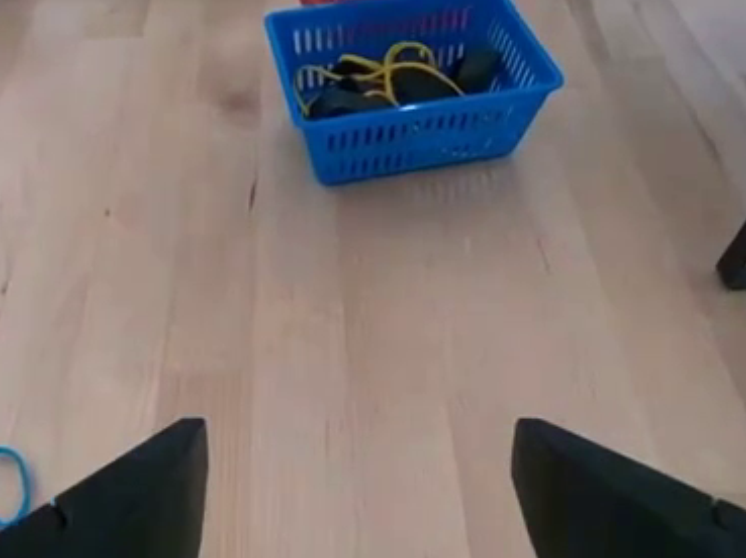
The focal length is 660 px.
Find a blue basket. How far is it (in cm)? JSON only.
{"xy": [451, 130], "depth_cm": 37.6}
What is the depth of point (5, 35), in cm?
51.5
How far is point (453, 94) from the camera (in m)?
0.397
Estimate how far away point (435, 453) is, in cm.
30.3
